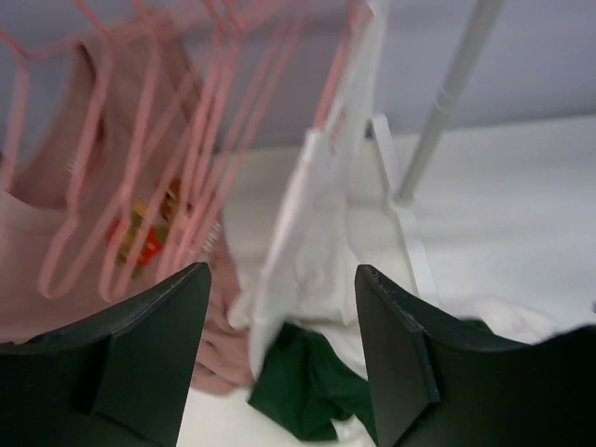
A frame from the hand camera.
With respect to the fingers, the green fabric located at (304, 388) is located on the right.
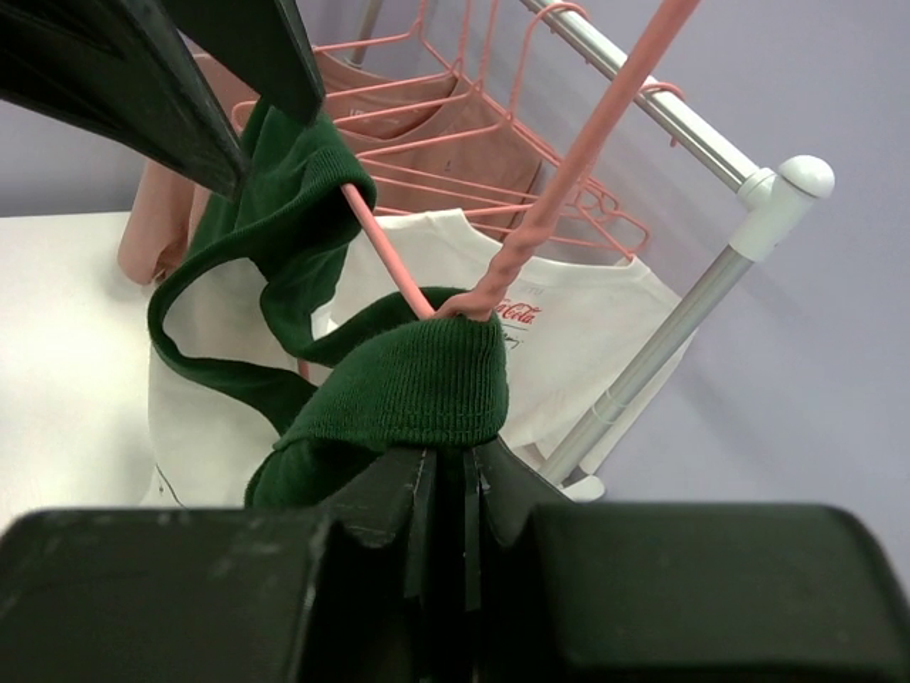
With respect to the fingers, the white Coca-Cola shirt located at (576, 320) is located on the right.
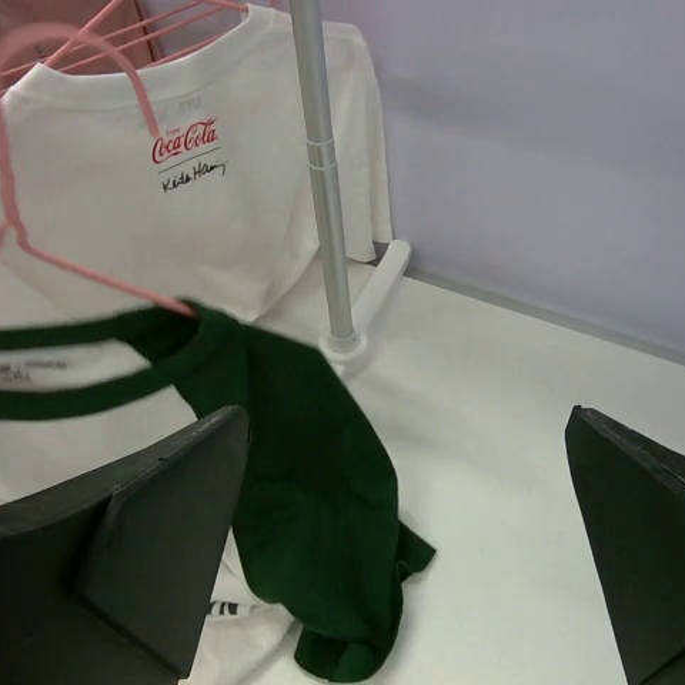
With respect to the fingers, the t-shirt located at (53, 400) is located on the left.
